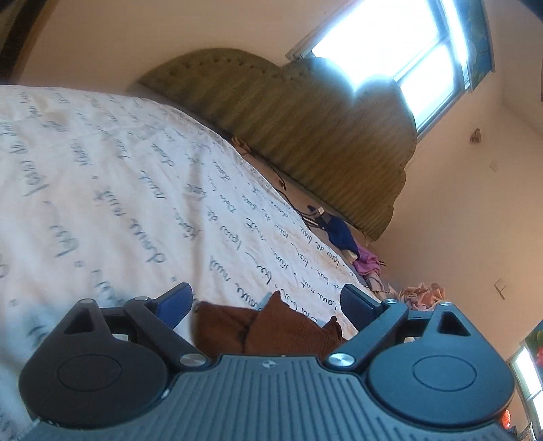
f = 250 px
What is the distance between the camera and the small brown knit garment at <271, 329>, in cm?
26.4 cm

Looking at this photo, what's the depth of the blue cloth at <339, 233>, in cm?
101.1 cm

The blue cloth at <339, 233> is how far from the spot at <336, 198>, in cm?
56.0 cm

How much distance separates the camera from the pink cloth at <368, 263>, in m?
1.029 m

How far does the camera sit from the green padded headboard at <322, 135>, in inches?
44.1 in

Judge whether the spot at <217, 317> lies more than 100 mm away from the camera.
yes

